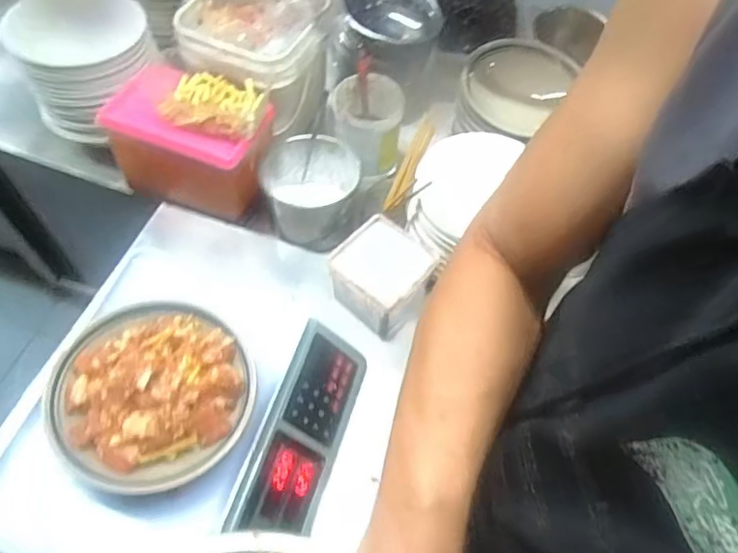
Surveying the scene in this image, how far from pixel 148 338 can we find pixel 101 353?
45 millimetres

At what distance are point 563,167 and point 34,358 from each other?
1563 mm

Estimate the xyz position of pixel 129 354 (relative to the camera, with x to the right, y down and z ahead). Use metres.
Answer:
(-0.240, 0.078, 0.563)

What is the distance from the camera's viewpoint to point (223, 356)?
0.569 meters

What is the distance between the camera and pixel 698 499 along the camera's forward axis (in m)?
0.250

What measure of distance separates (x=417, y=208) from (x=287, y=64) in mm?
306

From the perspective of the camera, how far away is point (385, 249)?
2.483ft

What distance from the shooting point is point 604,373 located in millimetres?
289

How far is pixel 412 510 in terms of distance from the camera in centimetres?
32.7

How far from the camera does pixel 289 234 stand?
2.759 ft

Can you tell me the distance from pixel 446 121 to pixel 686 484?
906mm

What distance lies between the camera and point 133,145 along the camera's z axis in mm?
791

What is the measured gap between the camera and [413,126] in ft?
3.478

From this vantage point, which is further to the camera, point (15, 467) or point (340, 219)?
point (340, 219)

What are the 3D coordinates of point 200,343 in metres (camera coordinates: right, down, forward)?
(-0.172, 0.069, 0.575)

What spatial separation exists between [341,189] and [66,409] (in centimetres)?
54.4

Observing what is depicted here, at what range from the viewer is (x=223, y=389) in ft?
1.822

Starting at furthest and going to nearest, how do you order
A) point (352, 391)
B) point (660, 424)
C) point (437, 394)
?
point (352, 391), point (437, 394), point (660, 424)

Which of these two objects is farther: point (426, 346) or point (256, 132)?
point (256, 132)

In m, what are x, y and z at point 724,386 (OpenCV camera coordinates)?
(0.145, 0.045, 0.226)

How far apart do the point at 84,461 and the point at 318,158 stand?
1.793ft

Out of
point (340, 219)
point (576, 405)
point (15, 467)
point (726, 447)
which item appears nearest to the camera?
point (726, 447)

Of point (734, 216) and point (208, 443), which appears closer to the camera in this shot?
point (734, 216)
